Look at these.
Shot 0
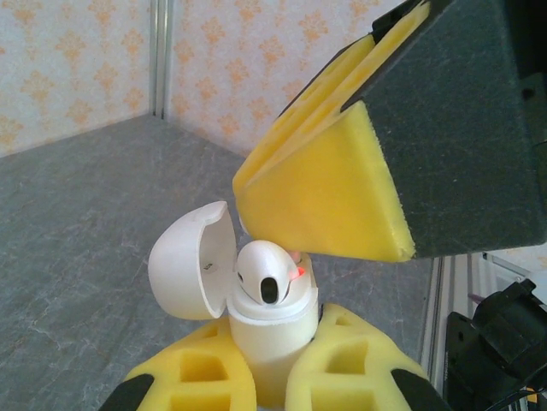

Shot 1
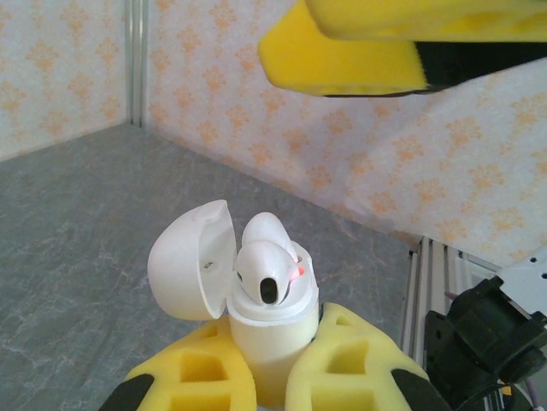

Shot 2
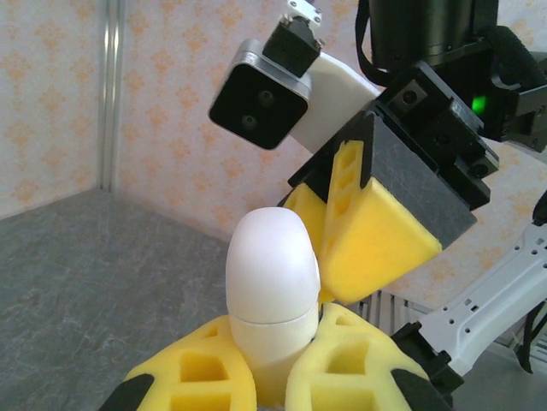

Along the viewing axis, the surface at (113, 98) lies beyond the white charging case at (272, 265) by 72.9 centimeters.
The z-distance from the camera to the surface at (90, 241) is 66.2 centimeters.
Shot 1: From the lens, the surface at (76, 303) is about 39.2 centimeters away.
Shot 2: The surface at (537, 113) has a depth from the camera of 20.3 centimeters.
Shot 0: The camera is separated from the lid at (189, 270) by 6.7 centimeters.
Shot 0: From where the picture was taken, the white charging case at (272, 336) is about 6.8 centimeters away.
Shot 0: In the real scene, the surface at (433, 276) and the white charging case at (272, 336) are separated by 57.2 centimeters, point to point.
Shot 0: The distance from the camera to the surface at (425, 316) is 48.3 centimeters.
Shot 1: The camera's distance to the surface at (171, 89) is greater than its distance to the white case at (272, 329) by 71.3 centimeters.
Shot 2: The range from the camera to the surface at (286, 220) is 7.8 centimeters.
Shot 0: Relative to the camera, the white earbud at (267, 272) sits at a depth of 6.9 centimeters.
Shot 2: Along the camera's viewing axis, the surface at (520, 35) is 55.3 centimeters out.
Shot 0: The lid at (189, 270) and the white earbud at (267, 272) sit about 1.5 centimeters from each other.
